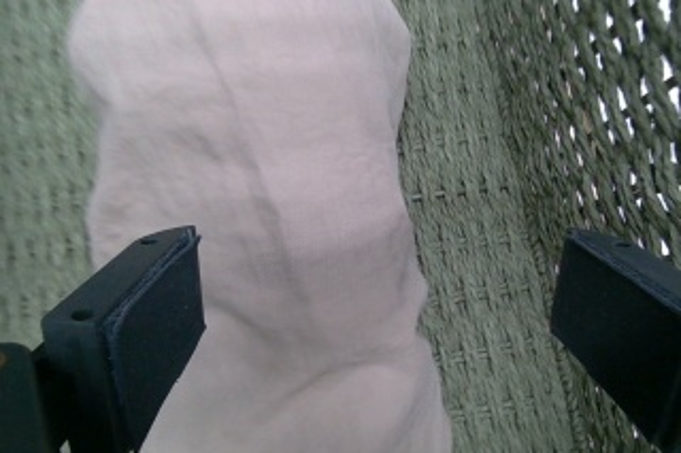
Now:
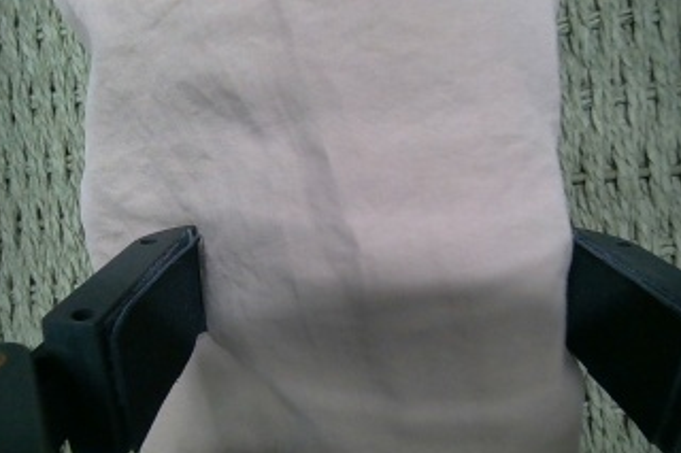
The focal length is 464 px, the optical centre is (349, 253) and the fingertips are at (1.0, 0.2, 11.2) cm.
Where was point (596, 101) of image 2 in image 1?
[447, 141]
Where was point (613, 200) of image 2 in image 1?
[465, 208]
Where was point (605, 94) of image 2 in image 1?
[452, 136]
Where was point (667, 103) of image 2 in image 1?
[492, 141]
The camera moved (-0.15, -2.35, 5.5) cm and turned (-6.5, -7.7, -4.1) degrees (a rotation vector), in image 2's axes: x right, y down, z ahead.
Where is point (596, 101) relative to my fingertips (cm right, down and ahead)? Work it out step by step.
In image 1: (447, 141)
Lens distortion: small
With the camera's turn undone = (447, 141) rotated by (6.5, 7.7, 4.1) degrees = (530, 88)
Shift in x = 530 − 596 = -66 px
Pixels from centre = 530 − 349 = 181 px
Depth = (focal length × move right − pixels from centre × move ahead) ÷ shift = (464 × (-0.15) − 181 × 5.5) ÷ (-66) = (-69.6 − 995.5) ÷ (-66) = -1065.1 ÷ (-66) = 16.1 cm
Right of the camera = (x − centre x) × depth ÷ focal length = (596 − 349) × 16.1 ÷ 464 = 8.6 cm
Down from the camera = (y − centre y) × depth ÷ focal length = (101 − 253) × 16.1 ÷ 464 = -5.3 cm
From the fingertips = (right, down, depth) − fingertips = (8.6, -5.3, 16.1) − (1.0, 0.2, 11.2) = (7.6, -5.5, 4.9) cm
Would the fingertips close on that exact spot? no
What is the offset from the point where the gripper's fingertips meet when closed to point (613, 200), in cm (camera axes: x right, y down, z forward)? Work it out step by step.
In image 1: (465, 208)
Lens distortion: small
With the camera's turn undone = (465, 208) rotated by (6.5, 7.7, 4.1) degrees = (542, 162)
Shift in x = 542 − 613 = -71 px
Pixels from centre = 542 − 349 = 193 px
Depth = (focal length × move right − pixels from centre × move ahead) ÷ shift = (464 × (-0.15) − 193 × 5.5) ÷ (-71) = (-69.6 − 1061.5) ÷ (-71) = -1131.1 ÷ (-71) = 15.9 cm
Right of the camera ≈ 9.2 cm
Down from the camera ≈ -1.8 cm
From the fingertips = (right, down, depth) − fingertips = (9.2, -1.8, 15.9) − (1.0, 0.2, 11.2) = (8.2, -2.0, 4.7) cm
Would the fingertips close on that exact spot? no
